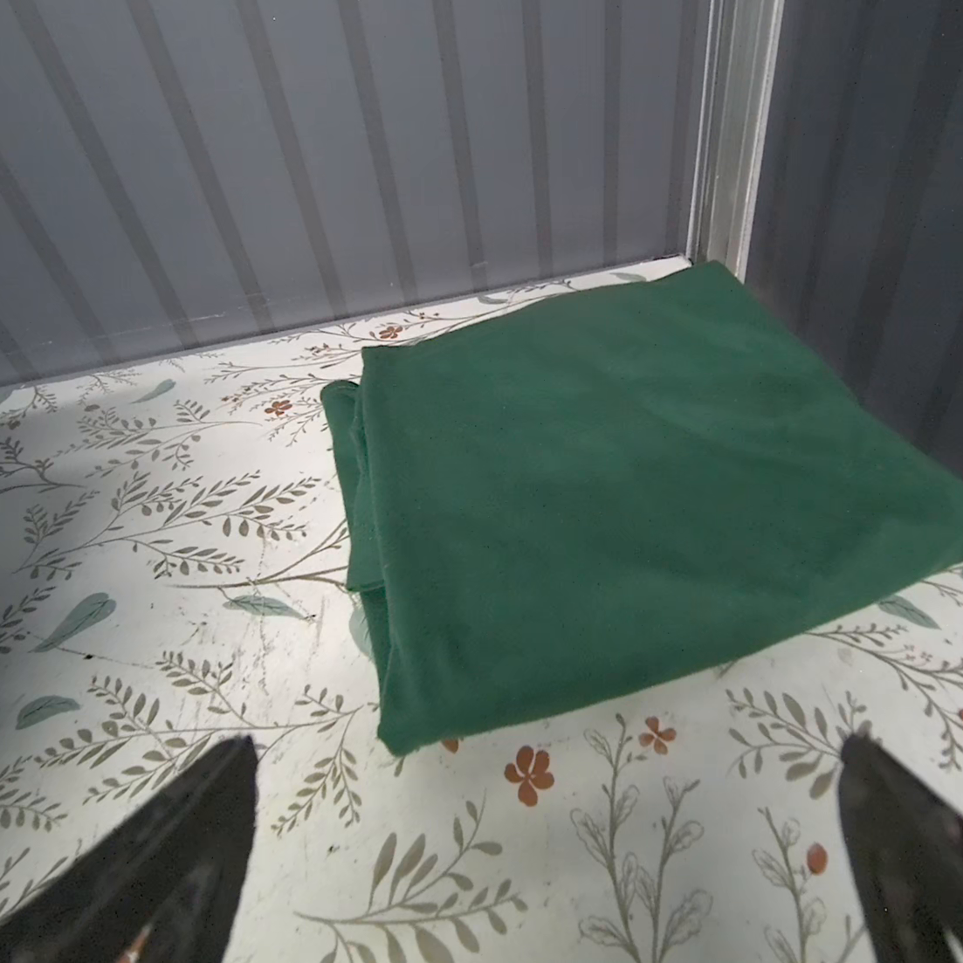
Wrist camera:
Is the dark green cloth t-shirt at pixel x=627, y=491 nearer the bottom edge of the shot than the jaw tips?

no

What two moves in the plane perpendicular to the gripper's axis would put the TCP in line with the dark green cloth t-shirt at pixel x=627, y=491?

right: 0.034 m / down: 0.038 m

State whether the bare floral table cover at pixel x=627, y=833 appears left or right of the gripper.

right

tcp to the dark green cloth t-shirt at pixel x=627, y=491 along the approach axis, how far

0.142 m

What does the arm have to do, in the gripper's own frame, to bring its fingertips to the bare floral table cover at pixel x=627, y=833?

right: 0.026 m / down: 0.100 m / forward: 0.051 m

